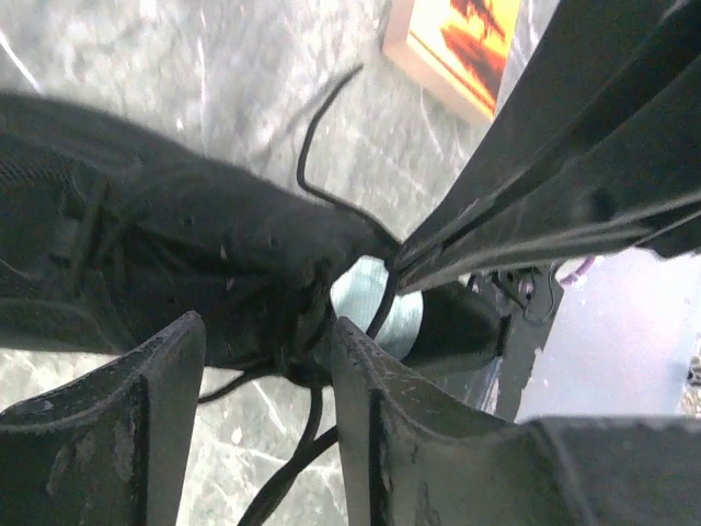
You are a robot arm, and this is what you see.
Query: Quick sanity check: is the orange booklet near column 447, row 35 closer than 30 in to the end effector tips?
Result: yes
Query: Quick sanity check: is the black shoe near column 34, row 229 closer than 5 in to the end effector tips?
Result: yes
